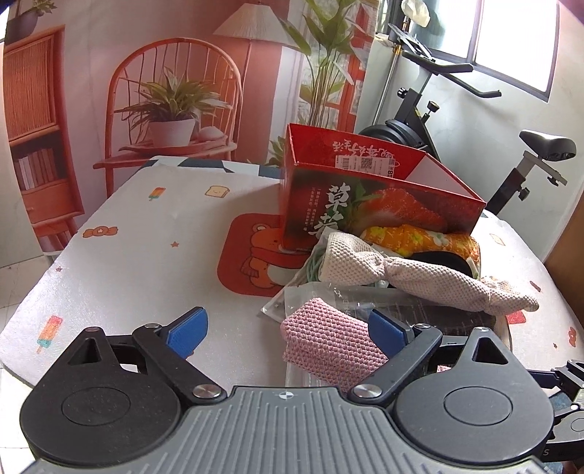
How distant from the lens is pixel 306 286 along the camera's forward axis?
284 mm

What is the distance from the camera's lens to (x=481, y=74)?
2.834 feet

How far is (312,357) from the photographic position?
202mm

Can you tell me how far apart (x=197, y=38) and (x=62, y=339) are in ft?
2.522

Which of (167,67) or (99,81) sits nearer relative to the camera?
(99,81)

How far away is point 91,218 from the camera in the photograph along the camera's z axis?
15.00 inches

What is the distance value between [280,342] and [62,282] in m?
0.296

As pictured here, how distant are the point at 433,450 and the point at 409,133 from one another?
1.290 metres

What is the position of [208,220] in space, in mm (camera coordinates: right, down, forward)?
(-124, -41, 422)

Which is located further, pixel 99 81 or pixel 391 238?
pixel 99 81

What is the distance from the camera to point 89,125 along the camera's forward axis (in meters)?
0.559

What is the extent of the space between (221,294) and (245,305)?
1.30 inches

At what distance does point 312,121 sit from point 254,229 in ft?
2.245

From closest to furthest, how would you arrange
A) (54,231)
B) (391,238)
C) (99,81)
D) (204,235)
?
(391,238) → (204,235) → (99,81) → (54,231)

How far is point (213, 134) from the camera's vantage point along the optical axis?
793mm

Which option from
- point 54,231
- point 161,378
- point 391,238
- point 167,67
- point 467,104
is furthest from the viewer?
point 467,104

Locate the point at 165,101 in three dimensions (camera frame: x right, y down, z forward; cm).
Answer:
(-34.5, -41.5, 64.6)

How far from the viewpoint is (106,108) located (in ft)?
1.836

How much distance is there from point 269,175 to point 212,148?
34.5 cm

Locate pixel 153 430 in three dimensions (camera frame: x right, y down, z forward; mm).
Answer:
(-28, 39, 42)

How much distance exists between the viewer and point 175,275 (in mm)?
322

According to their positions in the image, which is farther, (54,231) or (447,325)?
(54,231)

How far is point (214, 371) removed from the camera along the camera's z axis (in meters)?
0.234
